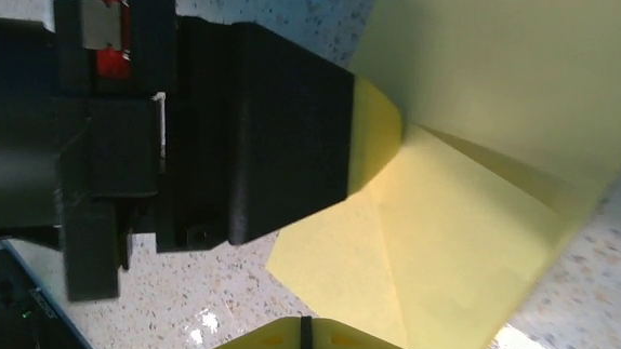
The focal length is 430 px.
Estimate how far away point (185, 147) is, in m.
0.11
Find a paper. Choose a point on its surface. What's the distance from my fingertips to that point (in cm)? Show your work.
Where the fingertips would meet: at (308, 341), depth ~ 9.3 cm
Paper: at (503, 40), depth ~ 13.1 cm
Ahead = object depth - fingertip depth = 13.1 - 9.3 = 3.8 cm
Right of the fingertips ~ 6.1 cm
Down from the fingertips ~ -8.0 cm
Straight-line distance = sqrt(ahead**2 + right**2 + down**2) = sqrt(3.8**2 + 6.1**2 + (-8.0)**2) = 10.8 cm
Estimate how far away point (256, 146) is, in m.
0.11
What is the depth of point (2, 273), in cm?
40.4
